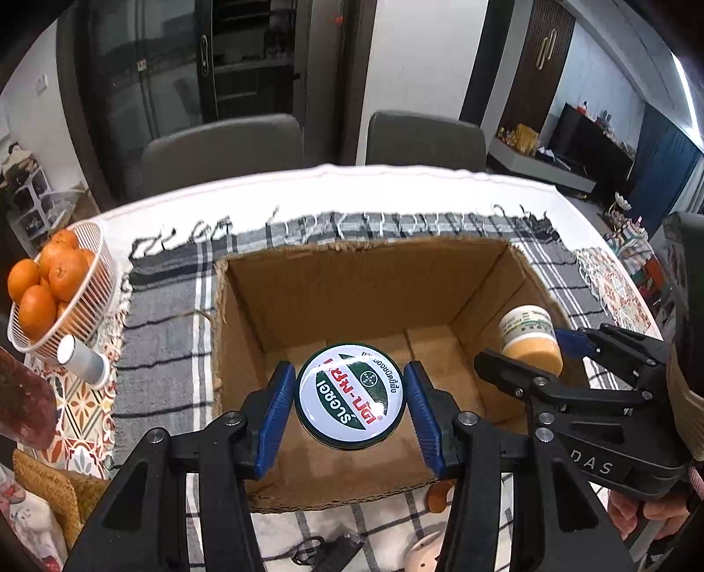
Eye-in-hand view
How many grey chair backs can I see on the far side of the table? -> Two chair backs
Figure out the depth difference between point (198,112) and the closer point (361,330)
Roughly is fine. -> Approximately 69 cm.
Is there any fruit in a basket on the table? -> Yes, there is.
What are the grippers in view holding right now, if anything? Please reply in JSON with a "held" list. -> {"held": ["round tin with a green, white and red lid", "small container with an orange body and white upper part"]}
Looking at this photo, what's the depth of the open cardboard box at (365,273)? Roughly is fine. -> Approximately 20 cm.
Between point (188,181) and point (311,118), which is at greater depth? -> Point (311,118).
